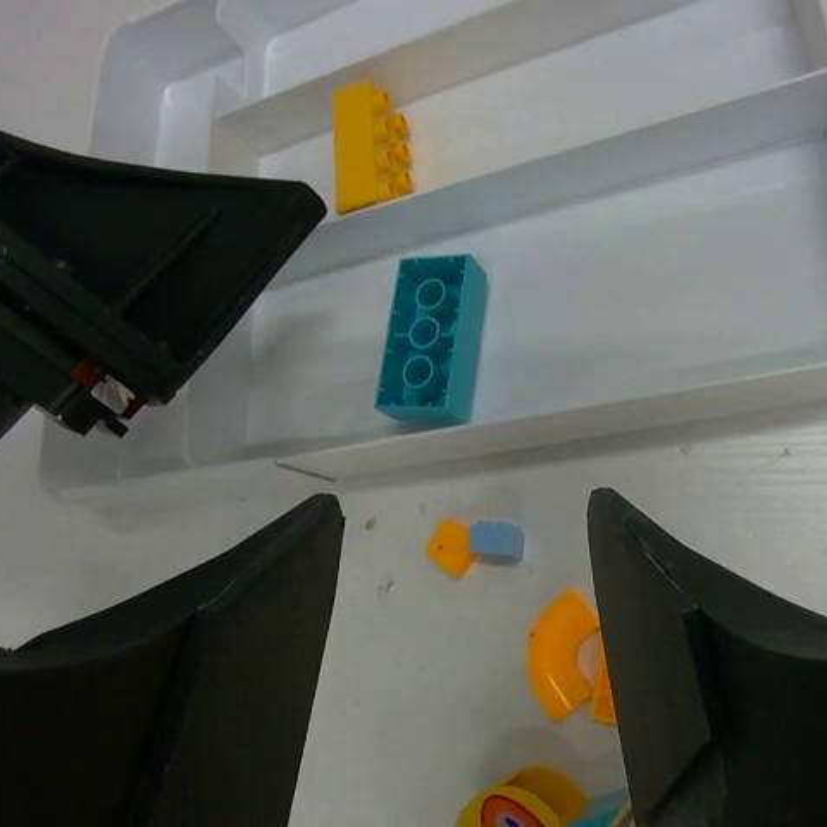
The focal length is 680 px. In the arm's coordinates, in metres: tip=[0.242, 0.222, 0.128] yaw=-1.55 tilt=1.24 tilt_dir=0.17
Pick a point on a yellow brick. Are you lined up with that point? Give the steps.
Yellow brick: at (371, 130)
Spot straight below the gripper: (591, 561)
Offset right in the picture ≈ -0.072 m
Offset up in the picture ≈ 0.180 m
Picture right, in the arm's axes = (cos(yaw), sin(yaw)) = (cos(-1.55), sin(-1.55)) = (0.021, -1.000)
Picture up, in the arm's axes = (-sin(yaw), cos(yaw)) = (1.000, 0.021)
Move = offset right · picture right + offset up · picture up = -0.072 · (0.021, -1.000) + 0.180 · (1.000, 0.021) = (0.178, 0.076) m
Goal = tip + move = (0.242, 0.222) + (0.178, 0.076) = (0.420, 0.298) m
Distance to move = √(0.178² + 0.076²) = 0.194 m
Lined up (within 0.02 m)? 0.194 ≥ 0.02, so no
